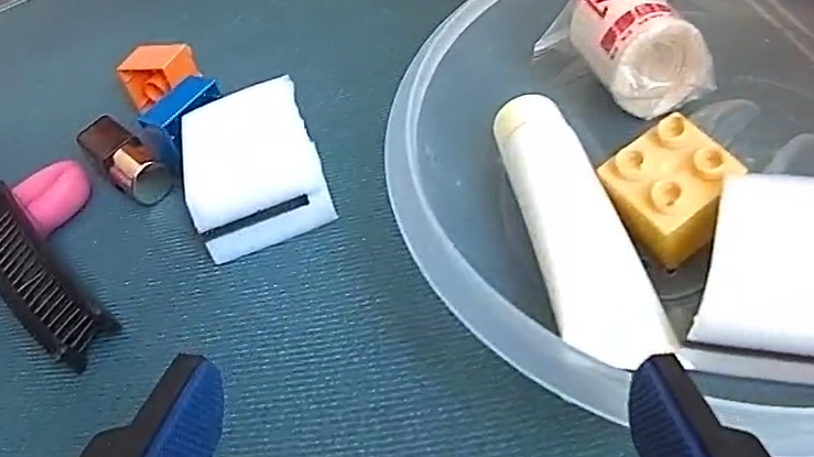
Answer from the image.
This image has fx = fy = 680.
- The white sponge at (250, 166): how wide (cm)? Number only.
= 4.6
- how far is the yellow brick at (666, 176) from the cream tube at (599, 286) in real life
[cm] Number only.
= 4.0
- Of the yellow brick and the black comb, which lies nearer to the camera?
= yellow brick
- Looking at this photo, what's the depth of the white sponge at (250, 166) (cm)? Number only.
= 21.7
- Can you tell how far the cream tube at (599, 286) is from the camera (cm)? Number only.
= 16.0
